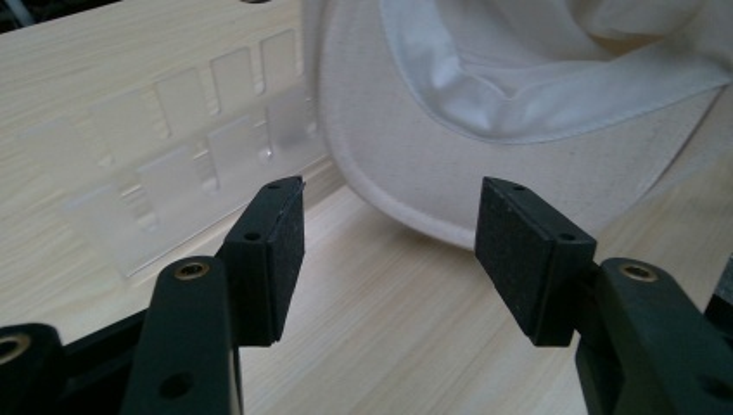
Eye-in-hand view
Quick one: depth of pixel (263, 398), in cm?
18.8 centimeters.
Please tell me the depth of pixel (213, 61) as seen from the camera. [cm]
24.8 centimeters.
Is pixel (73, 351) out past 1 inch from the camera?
Yes.
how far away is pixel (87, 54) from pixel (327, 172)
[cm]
27.9 centimeters.
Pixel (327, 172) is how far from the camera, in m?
0.283 meters.
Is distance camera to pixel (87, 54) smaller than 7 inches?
No.
